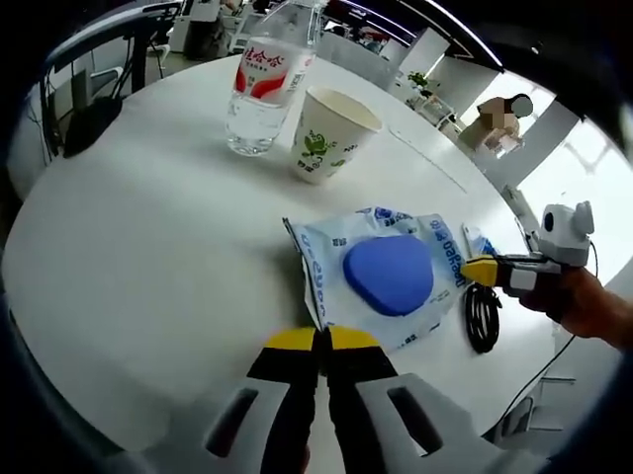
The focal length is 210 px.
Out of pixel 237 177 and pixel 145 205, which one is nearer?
pixel 145 205

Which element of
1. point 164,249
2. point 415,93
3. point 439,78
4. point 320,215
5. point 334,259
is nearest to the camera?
point 164,249

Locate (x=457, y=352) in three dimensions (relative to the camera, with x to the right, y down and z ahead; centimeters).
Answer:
(15.2, 13.1, 17.0)

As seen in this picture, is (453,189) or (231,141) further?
(453,189)

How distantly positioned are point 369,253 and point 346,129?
9.8cm

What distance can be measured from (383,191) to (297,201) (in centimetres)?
12.6

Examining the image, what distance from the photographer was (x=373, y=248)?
0.165 m

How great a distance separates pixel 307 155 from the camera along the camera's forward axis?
0.570 feet

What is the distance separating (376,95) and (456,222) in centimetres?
56.5

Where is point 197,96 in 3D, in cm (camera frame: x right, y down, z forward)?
(-17.7, -19.8, 20.6)

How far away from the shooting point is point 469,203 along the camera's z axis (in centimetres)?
43.3

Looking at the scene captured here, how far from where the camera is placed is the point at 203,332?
0.098 metres

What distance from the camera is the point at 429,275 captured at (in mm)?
181

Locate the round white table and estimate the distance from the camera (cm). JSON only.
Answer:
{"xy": [148, 237], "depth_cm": 10.7}

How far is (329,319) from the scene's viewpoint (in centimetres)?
12.8

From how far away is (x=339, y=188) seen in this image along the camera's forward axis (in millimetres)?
217

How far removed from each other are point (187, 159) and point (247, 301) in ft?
0.452

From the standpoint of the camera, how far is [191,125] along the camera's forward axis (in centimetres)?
17.4
